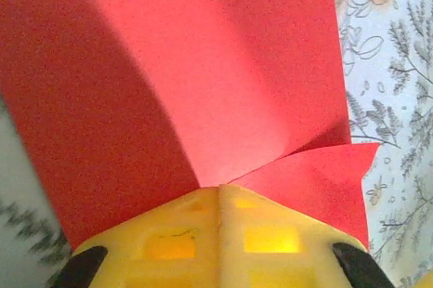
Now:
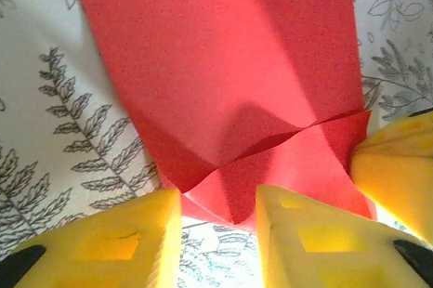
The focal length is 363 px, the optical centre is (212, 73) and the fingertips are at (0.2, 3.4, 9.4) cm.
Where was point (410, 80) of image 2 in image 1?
[368, 128]
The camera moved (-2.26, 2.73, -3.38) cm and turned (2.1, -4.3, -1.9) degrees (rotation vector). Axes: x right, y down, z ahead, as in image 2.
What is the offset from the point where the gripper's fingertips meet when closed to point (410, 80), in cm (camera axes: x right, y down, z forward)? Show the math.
In image 1: (368, 128)
Lens distortion: small
With the camera's turn undone = (368, 128) rotated by (-2.1, 4.3, 1.9) degrees = (400, 150)
Shift in y = 150 - 80 = 70 px
Pixels from centre = 150 - 73 = 77 px
Depth = (focal length * move down - pixels from centre * move ahead) / shift = (363 * 2.73 - 77 * (-3.38)) / 70 = (990.99 - (-260.26)) / 70 = 1251.25 / 70 = 17.9 cm
Right of the camera = (x - centre x) * depth / focal length = (410 - 212) * 17.9 / 363 = 9.8 cm
Down from the camera = (y - centre y) * depth / focal length = (80 - 73) * 17.9 / 363 = 0.3 cm
Offset = (right, down, depth) - fingertips = (9.8, 0.3, 17.9) - (0.2, 3.4, 9.4) = (9.6, -3.1, 8.5) cm
Between the fingers? no
